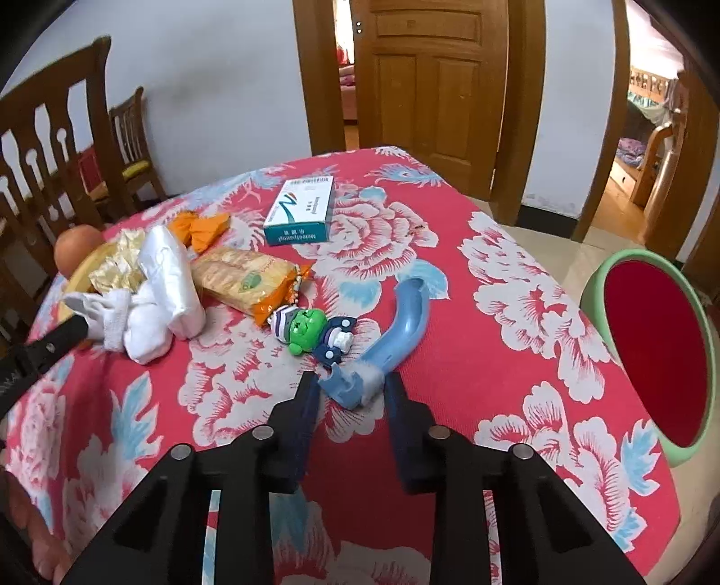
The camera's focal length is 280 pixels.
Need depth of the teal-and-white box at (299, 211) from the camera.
Roughly 20.8 cm.
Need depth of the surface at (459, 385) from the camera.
Roughly 12.8 cm.
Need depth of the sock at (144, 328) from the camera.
Roughly 13.4 cm.
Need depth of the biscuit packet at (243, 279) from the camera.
Roughly 15.5 cm.
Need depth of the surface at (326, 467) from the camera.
Roughly 10.7 cm.
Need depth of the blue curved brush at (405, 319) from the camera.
Roughly 13.8 cm.
